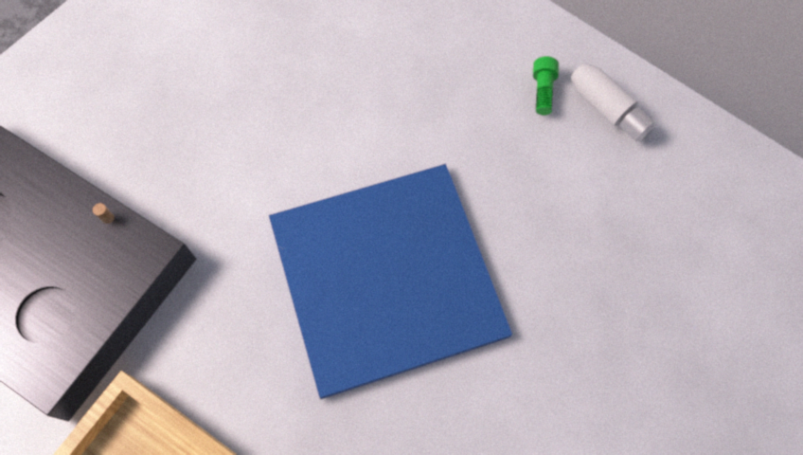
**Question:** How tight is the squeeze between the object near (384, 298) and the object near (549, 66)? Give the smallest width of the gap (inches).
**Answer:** 2

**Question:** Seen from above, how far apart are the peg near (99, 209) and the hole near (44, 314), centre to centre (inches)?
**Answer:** 2

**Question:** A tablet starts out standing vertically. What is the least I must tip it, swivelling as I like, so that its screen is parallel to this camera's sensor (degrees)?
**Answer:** 68

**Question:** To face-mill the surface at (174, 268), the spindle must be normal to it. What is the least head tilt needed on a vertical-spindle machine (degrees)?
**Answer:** 90

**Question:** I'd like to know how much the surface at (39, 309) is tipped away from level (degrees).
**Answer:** 0

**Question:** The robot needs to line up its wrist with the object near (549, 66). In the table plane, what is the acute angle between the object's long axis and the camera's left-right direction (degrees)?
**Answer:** 83

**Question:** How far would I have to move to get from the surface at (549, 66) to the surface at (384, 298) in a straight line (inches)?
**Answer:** 5

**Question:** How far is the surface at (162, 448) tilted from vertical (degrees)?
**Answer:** 90

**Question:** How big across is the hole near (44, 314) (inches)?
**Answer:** 1

